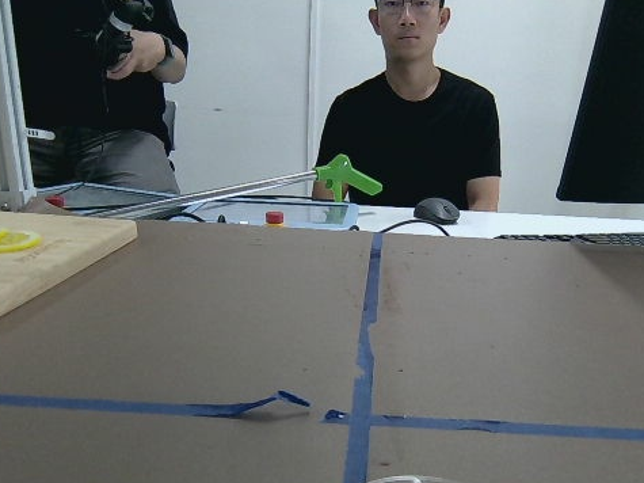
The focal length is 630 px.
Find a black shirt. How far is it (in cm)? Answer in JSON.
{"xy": [426, 145], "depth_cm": 162.0}
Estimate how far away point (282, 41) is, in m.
2.371
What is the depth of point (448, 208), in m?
1.250
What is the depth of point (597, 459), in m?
0.290
